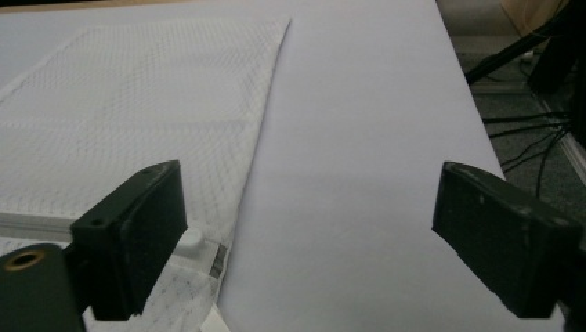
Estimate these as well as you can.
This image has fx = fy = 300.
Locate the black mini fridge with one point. This image doesn't seem to have a black mini fridge in it.
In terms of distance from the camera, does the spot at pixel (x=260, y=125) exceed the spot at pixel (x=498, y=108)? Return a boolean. False
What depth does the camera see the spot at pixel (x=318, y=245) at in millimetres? About 154 millimeters.
